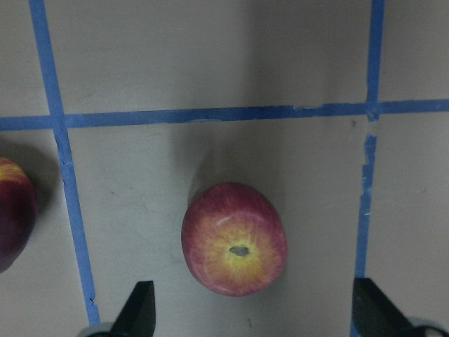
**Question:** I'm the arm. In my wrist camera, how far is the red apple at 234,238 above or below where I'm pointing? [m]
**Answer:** That's 0.007 meters up, gripper frame.

